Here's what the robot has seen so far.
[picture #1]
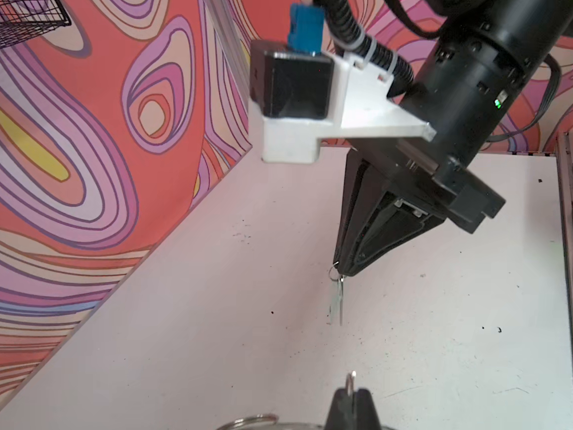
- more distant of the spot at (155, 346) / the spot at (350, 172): the spot at (155, 346)
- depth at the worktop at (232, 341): 0.50 metres
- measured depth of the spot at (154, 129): 0.75 metres
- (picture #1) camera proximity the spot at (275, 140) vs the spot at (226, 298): the spot at (275, 140)
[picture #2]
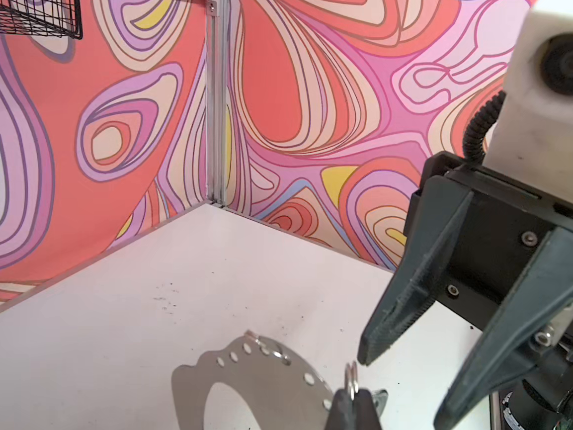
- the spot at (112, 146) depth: 0.70 metres
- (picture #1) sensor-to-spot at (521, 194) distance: 0.51 metres
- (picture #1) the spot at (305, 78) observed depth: 0.14 metres
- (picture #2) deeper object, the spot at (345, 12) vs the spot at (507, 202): the spot at (345, 12)
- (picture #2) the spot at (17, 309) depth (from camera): 0.58 metres
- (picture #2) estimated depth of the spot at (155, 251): 0.73 metres
